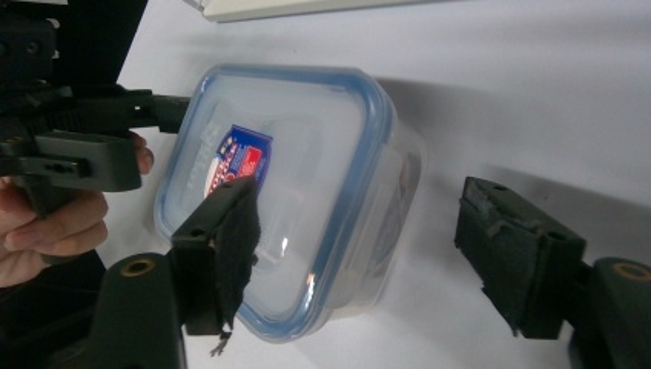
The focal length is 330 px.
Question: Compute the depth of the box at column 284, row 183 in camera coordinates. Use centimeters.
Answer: Around 11.7 centimetres.

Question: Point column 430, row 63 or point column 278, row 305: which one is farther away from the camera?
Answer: Point column 430, row 63.

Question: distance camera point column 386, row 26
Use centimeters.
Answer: Around 17.1 centimetres.

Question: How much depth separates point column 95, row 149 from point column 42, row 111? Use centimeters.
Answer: Around 5.4 centimetres.

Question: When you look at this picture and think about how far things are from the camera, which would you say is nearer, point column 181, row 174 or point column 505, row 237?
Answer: Point column 505, row 237.

